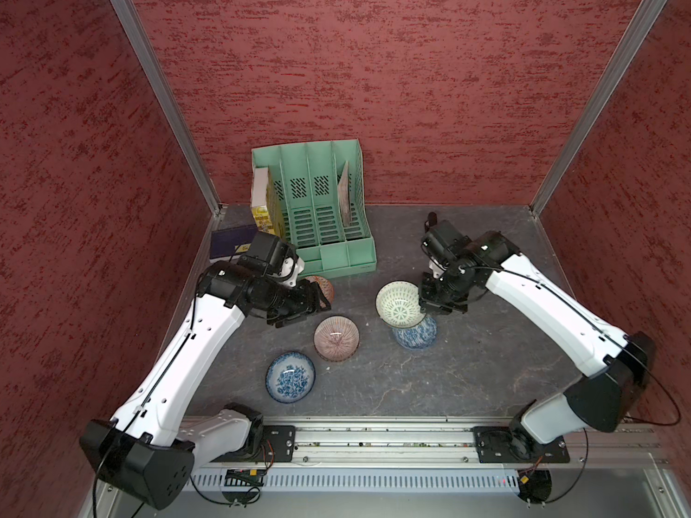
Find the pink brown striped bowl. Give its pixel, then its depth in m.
(336, 337), 0.889 m
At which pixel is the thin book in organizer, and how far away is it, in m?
(345, 204), 1.125 m
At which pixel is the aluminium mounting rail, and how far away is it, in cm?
(323, 445), 76.7 cm
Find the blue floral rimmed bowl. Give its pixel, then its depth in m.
(290, 377), 0.839 m
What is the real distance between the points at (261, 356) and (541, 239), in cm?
101.0
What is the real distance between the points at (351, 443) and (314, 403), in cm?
12.3
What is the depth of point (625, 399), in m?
0.423
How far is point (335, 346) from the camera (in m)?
0.875
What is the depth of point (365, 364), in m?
0.873
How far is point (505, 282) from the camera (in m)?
0.501
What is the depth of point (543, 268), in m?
1.073
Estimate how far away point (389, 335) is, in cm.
91.9
